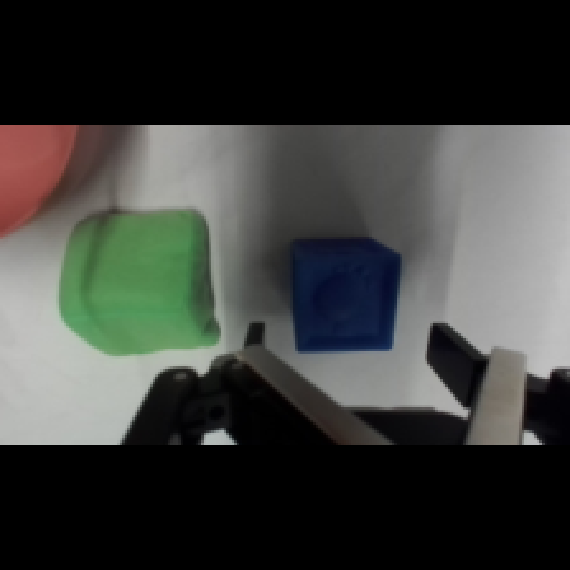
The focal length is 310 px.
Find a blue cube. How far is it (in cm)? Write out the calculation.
Pixel: (344, 293)
Edge pixels: (293, 293), (395, 293)
Span in pixels = 395 − 293 = 102 px
True span ≈ 5.2 cm
Depth = focal length × true span ÷ span in pixels = 310 × 5.2 ÷ 102 = 15.8 cm
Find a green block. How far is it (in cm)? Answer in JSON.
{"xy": [138, 281], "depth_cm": 16.9}
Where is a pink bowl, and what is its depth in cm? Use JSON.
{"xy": [31, 171], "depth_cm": 18.8}
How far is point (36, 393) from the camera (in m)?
0.234
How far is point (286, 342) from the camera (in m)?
0.226
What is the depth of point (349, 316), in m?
0.163
